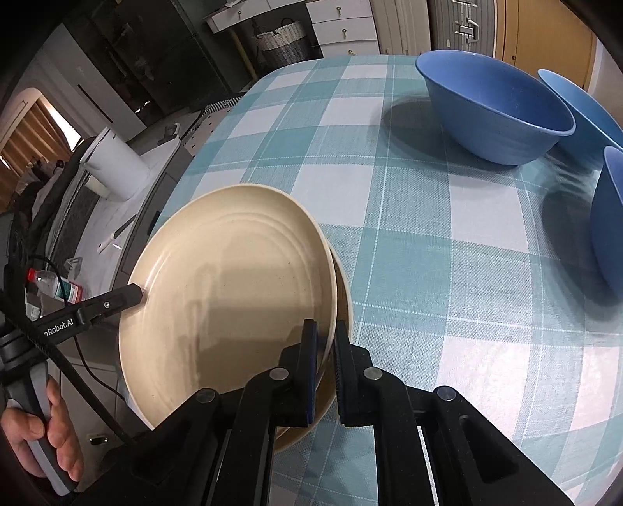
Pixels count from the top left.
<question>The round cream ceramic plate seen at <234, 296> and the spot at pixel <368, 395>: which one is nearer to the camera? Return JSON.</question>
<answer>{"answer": "spot at pixel <368, 395>"}</answer>
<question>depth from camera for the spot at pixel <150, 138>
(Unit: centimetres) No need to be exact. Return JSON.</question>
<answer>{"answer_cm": 157}</answer>
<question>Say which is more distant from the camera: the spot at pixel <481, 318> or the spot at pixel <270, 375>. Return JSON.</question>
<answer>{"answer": "spot at pixel <481, 318>"}</answer>
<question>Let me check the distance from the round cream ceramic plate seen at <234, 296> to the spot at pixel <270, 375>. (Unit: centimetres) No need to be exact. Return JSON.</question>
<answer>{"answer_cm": 10}</answer>
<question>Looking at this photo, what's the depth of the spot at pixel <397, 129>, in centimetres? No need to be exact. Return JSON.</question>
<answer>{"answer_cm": 23}</answer>
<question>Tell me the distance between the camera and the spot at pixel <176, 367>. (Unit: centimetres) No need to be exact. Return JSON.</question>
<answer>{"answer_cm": 15}</answer>
